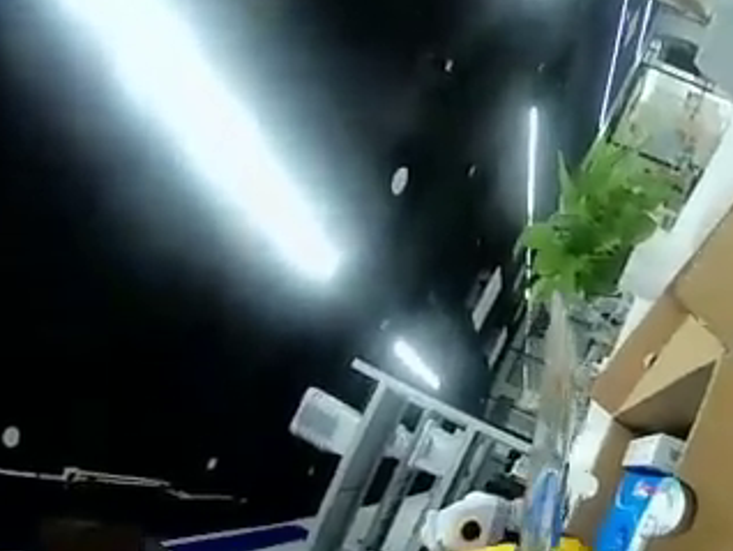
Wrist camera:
From this vantage point, how far off is the spot at pixel (434, 104) in feet?
=> 11.4 ft
In three-dimensional space, how far apart are the spot at pixel (563, 116) and the spot at pixel (236, 517) in feet?
=> 16.1 ft
the depth at the spot at pixel (282, 121) in feet?
=> 8.6 ft
quick q: the spot at pixel (236, 517) under 6 ft from the cam? Answer yes or no.
=> no
Is the spot at pixel (563, 116) more remote from the camera than the spot at pixel (402, 63)? Answer yes or no.
=> yes
Which of the spot at pixel (298, 33) and the spot at pixel (416, 132) is at the front, depth-wise?
=> the spot at pixel (298, 33)
The spot at pixel (434, 104) from the spot at pixel (282, 121), distance in feet?
=> 4.4 ft
